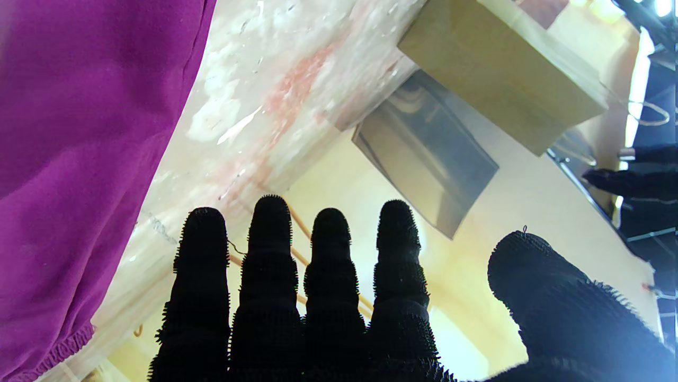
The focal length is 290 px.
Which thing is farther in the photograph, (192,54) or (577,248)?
(577,248)

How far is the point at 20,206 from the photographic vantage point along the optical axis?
10.8 centimetres

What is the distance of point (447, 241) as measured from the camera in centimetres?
76.3

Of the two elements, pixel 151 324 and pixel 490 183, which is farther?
pixel 490 183

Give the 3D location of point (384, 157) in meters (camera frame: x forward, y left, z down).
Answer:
(0.764, -0.132, -0.097)

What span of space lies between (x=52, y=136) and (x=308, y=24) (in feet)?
0.477

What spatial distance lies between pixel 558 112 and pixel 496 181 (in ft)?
1.818

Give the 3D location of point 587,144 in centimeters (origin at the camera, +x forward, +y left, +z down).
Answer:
(148.6, -130.9, -26.2)

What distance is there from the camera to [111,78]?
0.103 meters

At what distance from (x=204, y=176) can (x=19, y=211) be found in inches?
4.92

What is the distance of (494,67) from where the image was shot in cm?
39.7

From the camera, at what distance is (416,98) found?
85.7 cm

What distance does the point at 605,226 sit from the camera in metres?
1.050

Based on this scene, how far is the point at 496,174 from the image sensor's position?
91.4cm

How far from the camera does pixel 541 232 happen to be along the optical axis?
2.977 feet

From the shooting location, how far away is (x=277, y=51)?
0.588 ft

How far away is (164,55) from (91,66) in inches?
0.96

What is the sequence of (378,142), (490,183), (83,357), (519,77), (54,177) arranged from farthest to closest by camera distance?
1. (490,183)
2. (378,142)
3. (519,77)
4. (83,357)
5. (54,177)

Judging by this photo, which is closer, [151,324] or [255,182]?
[255,182]

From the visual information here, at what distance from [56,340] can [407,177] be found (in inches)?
28.15

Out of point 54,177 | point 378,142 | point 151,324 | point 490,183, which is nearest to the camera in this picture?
point 54,177

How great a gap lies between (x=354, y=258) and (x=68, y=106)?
0.594 metres

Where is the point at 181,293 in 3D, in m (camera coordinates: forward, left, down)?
(0.084, 0.044, 0.029)
